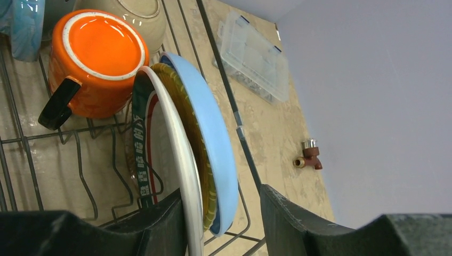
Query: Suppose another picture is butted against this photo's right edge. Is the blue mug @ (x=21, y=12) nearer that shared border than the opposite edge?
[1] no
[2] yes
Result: 1
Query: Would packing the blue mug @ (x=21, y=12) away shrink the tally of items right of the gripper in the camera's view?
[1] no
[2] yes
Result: 1
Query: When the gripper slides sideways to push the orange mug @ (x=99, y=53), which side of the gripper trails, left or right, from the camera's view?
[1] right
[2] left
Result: 1
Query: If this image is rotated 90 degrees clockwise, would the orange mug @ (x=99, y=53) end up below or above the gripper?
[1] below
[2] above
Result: 2
